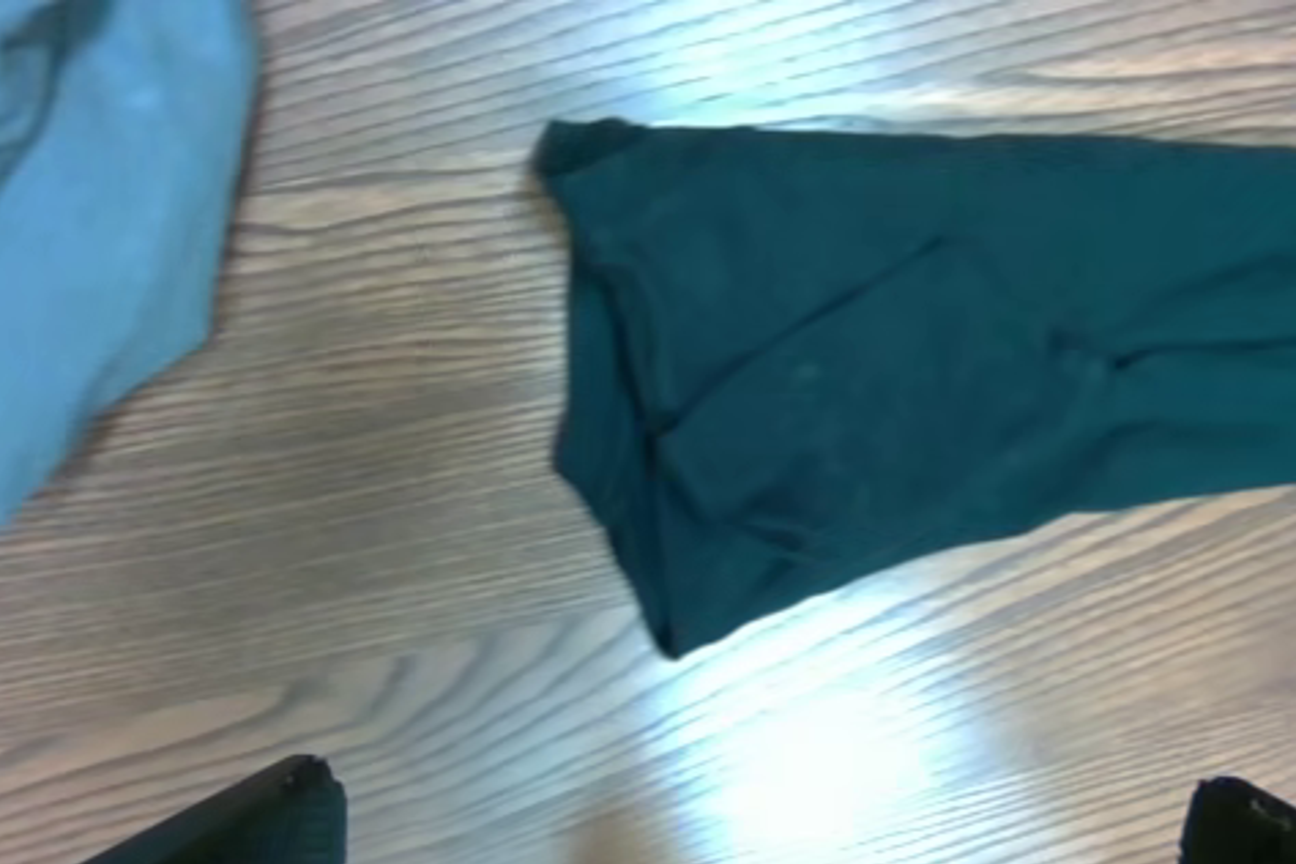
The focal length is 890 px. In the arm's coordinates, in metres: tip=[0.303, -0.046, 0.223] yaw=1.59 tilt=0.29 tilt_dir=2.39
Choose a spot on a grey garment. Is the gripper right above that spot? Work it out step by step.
Grey garment: pixel (69, 99)
Spot straight below the gripper: (634, 431)
Offset right in the image ≈ -0.136 m
Offset up in the image ≈ 0.094 m
Image right, in the arm's axes = (cos(yaw), sin(yaw)) = (cos(1.59), sin(1.59)) = (-0.019, 1.000)
Image up, in the arm's axes = (-sin(yaw), cos(yaw)) = (-1.000, -0.019)
Move = offset right · image right + offset up · image up = -0.136 · (-0.019, 1.000) + 0.094 · (-1.000, -0.019) = (-0.091, -0.138) m
Target = tip + move = (0.303, -0.046) + (-0.091, -0.138) = (0.212, -0.184) m
Length of the move = √((-0.091)² + (-0.138)²) = 0.165 m
Lined up (within 0.02 m)? 0.165 ≥ 0.02, so no
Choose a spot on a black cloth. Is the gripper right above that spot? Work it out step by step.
Black cloth: pixel (933, 340)
Spot straight below the gripper: (634, 431)
Offset right in the image ≈ 0.110 m
Offset up in the image ≈ 0.031 m
Image right, in the arm's axes = (cos(yaw), sin(yaw)) = (cos(1.59), sin(1.59)) = (-0.019, 1.000)
Image up, in the arm's axes = (-sin(yaw), cos(yaw)) = (-1.000, -0.019)
Move = offset right · image right + offset up · image up = 0.110 · (-0.019, 1.000) + 0.031 · (-1.000, -0.019) = (-0.033, 0.109) m
Target = tip + move = (0.303, -0.046) + (-0.033, 0.109) = (0.270, 0.063) m
Length of the move = √((-0.033)² + 0.109²) = 0.114 m
Lined up (within 0.02 m)? 0.114 ≥ 0.02, so no
